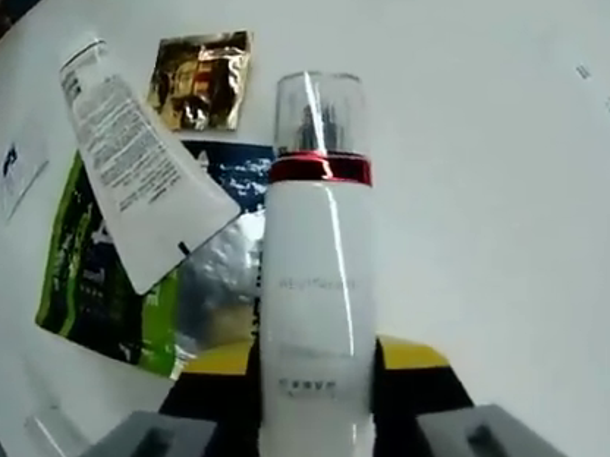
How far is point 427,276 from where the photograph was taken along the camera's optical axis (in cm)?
13.2

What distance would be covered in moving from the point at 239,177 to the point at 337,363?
94mm

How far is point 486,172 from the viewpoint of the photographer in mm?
142

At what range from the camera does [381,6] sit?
16.9 centimetres

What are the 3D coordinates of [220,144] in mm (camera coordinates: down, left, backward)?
(-42, 43, -148)

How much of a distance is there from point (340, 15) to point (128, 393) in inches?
10.08

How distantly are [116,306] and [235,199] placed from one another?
0.265 ft

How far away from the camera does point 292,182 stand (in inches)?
3.99

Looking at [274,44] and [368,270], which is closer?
[368,270]

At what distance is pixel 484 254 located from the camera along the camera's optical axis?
0.13 m

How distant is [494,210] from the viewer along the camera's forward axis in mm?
137

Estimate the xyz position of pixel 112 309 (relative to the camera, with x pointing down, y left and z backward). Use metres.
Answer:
(0.042, 0.095, -0.128)

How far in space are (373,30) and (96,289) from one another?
8.67 inches

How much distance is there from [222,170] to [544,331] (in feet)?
0.62

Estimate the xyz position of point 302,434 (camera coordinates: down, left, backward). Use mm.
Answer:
(69, 1, -87)

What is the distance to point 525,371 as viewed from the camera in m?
0.12

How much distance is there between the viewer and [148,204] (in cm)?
12.7

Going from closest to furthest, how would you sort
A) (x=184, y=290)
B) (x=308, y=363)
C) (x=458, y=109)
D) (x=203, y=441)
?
1. (x=203, y=441)
2. (x=308, y=363)
3. (x=184, y=290)
4. (x=458, y=109)

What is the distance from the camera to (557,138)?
0.14m

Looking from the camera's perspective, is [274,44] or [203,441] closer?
[203,441]

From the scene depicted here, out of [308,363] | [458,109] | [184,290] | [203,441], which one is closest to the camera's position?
[203,441]

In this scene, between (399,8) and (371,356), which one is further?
(399,8)

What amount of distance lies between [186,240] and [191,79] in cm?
9.3
